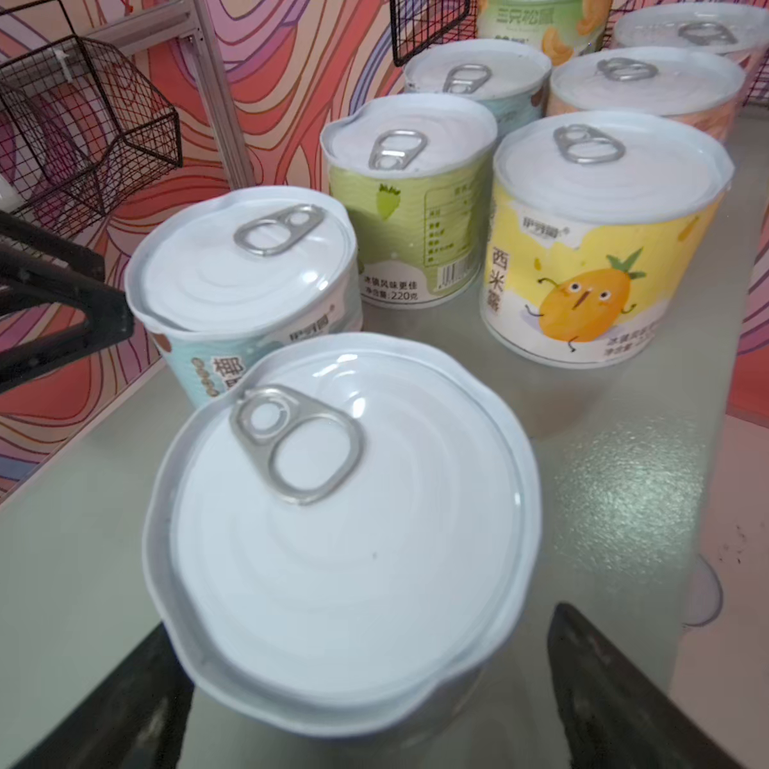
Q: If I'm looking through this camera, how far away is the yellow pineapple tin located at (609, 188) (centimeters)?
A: 14.3
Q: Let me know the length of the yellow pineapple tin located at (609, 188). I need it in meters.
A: 0.095
